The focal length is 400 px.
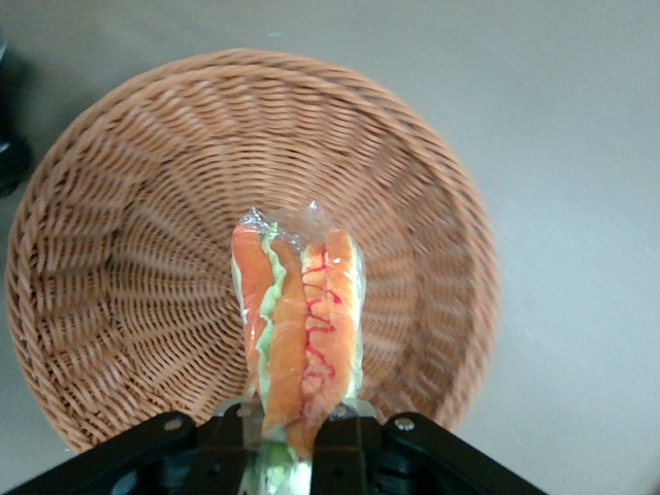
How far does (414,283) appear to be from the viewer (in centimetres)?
28.0

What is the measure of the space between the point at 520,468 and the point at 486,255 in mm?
206

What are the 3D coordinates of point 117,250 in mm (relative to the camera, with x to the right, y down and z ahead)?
(-148, -2, 273)

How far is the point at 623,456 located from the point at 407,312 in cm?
22.5

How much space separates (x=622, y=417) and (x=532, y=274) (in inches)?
5.65

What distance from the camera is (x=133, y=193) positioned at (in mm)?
267

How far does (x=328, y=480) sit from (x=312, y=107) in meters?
0.204

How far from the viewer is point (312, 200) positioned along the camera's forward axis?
268mm

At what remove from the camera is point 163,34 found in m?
0.264

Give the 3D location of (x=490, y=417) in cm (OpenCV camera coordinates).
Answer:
(12.5, 13.0, 31.6)

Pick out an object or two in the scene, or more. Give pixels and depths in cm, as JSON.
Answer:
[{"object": "wrapped triangular sandwich", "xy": [298, 320], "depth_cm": 12.2}]

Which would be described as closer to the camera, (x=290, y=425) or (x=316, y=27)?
(x=290, y=425)

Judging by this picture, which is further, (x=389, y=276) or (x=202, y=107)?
(x=389, y=276)

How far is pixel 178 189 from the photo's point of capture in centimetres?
26.7

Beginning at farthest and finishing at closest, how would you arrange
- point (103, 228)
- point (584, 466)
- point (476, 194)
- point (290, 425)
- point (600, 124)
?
point (584, 466), point (600, 124), point (103, 228), point (476, 194), point (290, 425)

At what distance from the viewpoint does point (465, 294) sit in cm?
24.5

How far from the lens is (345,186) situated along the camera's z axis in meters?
0.269

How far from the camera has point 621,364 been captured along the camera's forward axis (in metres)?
0.313
